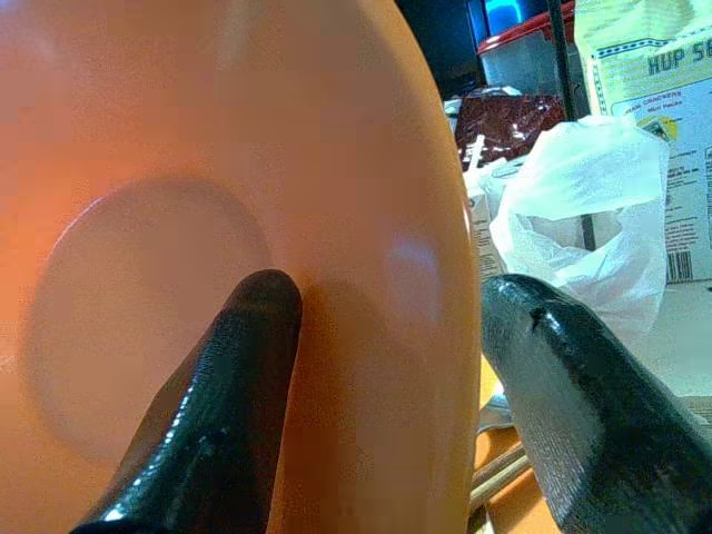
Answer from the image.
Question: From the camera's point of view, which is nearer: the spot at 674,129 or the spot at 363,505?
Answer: spot at 363,505

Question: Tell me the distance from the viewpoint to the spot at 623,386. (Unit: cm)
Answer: 6.1

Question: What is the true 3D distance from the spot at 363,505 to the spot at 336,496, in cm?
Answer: 0.6

